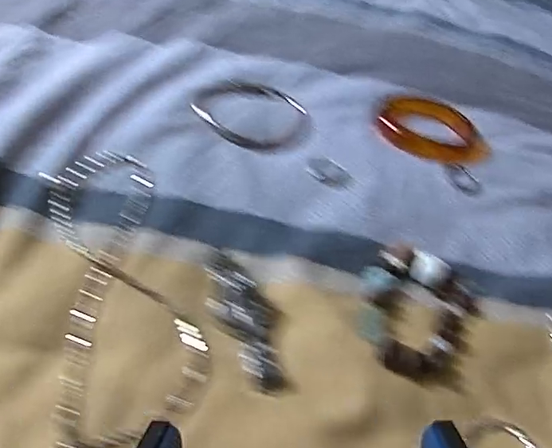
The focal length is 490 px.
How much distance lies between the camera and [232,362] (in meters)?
0.181

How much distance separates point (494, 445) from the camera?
161 mm

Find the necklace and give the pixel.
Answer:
[118,313]

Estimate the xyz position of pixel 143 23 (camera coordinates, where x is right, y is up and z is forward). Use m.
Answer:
(-0.120, 0.186, 0.410)

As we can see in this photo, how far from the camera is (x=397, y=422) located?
167 mm

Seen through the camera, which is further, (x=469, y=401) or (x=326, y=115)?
(x=326, y=115)

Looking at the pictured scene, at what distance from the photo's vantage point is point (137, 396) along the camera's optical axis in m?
0.166

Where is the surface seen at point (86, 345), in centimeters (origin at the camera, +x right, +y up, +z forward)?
(-7.6, -4.6, 18.0)

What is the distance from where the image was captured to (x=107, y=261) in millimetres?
211

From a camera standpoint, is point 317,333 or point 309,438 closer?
point 309,438

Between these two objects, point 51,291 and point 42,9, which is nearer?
point 51,291

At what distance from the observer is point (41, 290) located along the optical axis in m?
0.196

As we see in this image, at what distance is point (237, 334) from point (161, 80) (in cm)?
20.9

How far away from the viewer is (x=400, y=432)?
0.164m

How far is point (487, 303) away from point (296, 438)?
0.118 metres

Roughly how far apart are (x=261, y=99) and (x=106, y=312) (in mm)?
191

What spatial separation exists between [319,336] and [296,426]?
0.042 metres

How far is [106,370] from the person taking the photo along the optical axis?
173mm
